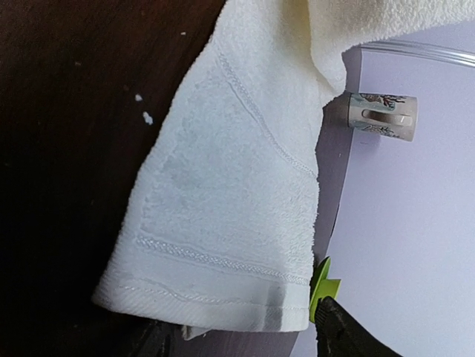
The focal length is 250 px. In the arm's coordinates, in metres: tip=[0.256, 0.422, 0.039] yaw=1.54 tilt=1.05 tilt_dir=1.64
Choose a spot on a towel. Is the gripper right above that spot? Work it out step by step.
Towel: at (213, 249)
Where the gripper would land: (225, 303)
Offset right in the picture ~ 0.007 m, after correcting for the viewing angle (in raw pixels, the point is left of the landing spot)
Offset up in the picture ~ 0.021 m
Picture right, in the arm's axes = (cos(yaw), sin(yaw)) = (cos(1.54), sin(1.54)) = (0.031, 1.000)
Picture up, in the arm's axes = (-sin(yaw), cos(yaw)) = (-1.000, 0.031)
Move = offset right * picture right + offset up * picture up = 0.007 * (0.031, 1.000) + 0.021 * (-1.000, 0.031) = (-0.021, 0.008) m
Goal = tip + move = (0.256, 0.422) + (-0.021, 0.008) = (0.235, 0.430) m
Length of the move = sqrt((-0.021)**2 + 0.008**2) = 0.022 m
Lined up (within 0.02 m)? 0.022 >= 0.02, so no
